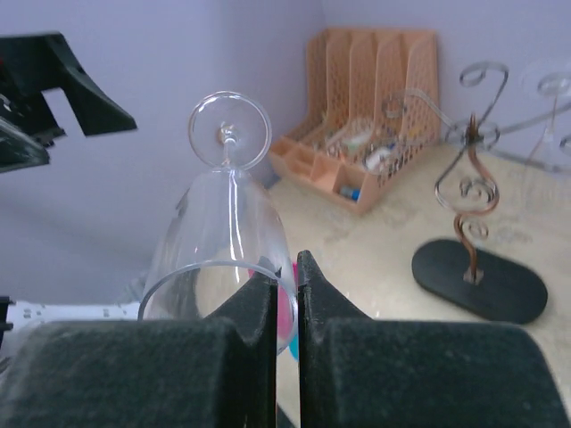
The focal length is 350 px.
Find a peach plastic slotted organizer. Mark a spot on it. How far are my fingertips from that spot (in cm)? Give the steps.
Where the fingertips would meet: at (288, 256), depth ≈ 15.0 cm
Peach plastic slotted organizer: at (358, 66), depth ≈ 85.1 cm
Forward = object depth - fingertip depth = 85.1 - 15.0 = 70.1 cm
Right of the fingertips ≈ 16.4 cm
Down from the fingertips ≈ -38.8 cm
Total distance = sqrt(forward^2 + right^2 + down^2) = sqrt(70.1^2 + 16.4^2 + (-38.8)^2) = 81.8 cm
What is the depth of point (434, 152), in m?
0.873
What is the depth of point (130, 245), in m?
0.856
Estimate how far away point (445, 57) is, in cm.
74.9
